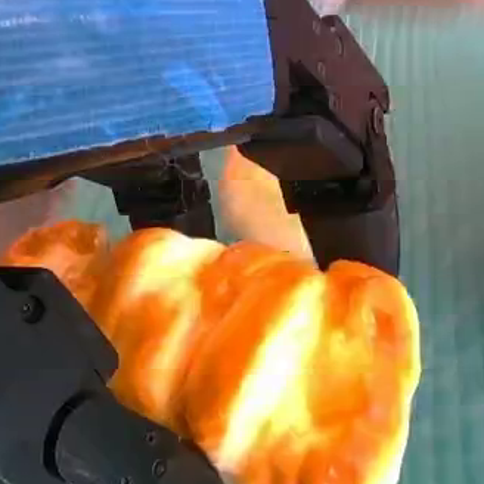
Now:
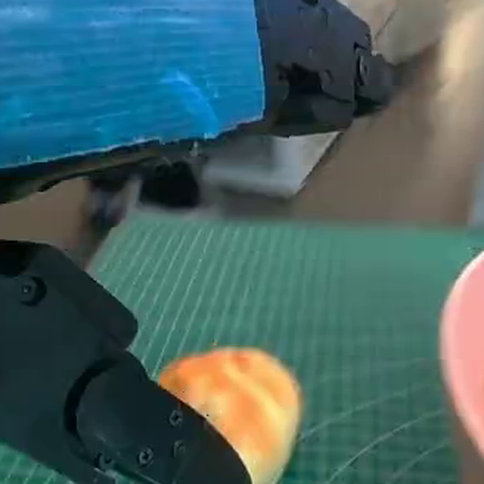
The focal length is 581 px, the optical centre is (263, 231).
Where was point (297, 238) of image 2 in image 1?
[357, 32]
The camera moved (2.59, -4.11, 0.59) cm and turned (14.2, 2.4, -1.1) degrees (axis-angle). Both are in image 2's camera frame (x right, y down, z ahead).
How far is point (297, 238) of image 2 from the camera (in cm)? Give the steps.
In image 1: (357, 32)
Lens distortion: small
Corrected for the turn = (357, 32) rotated by (-14.2, -2.4, 1.1) degrees = (330, 185)
Shift in y = 185 − 238 = -53 px
Pixels from centre = 185 − 231 = -46 px
Depth = (focal length × move down − pixels from centre × move ahead) / shift = (581 × (-4.11) − (-46) × 0.59) / (-53) = (-2387.91 − (-27.14)) / (-53) = -2360.77 / (-53) = 44.5 cm
